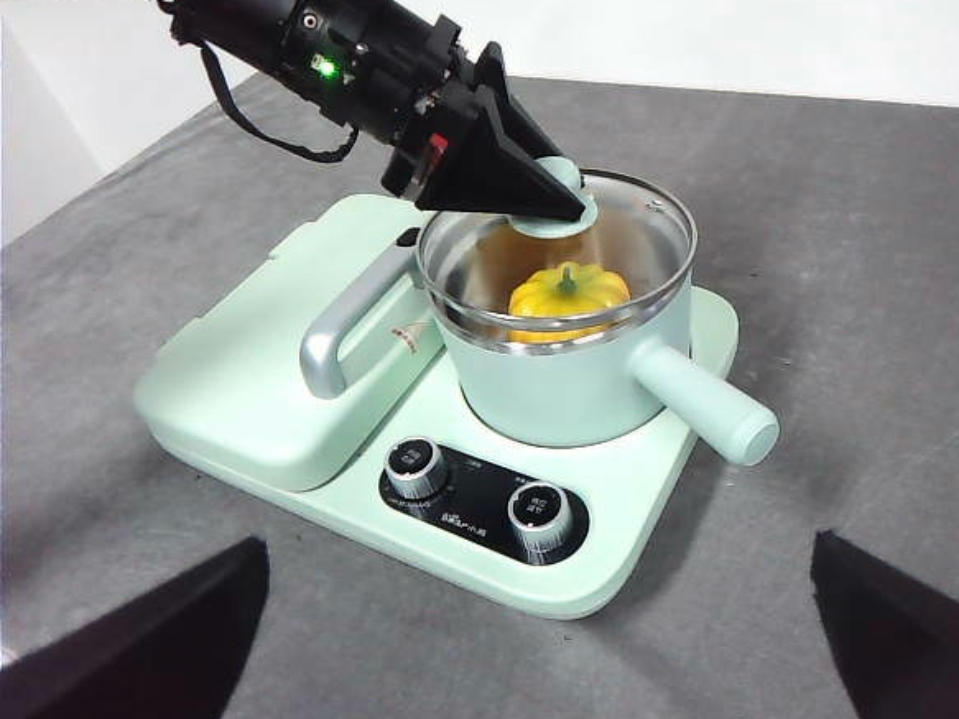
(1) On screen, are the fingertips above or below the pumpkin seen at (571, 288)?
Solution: In the photo, the fingertips are below the pumpkin seen at (571, 288).
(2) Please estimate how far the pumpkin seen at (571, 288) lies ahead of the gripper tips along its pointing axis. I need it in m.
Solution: Around 0.342 m forward.
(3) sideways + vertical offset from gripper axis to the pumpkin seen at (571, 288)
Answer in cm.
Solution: Shift 2.0 cm right and 4.0 cm down.
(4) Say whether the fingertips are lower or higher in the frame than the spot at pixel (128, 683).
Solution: The fingertips are higher in the frame.
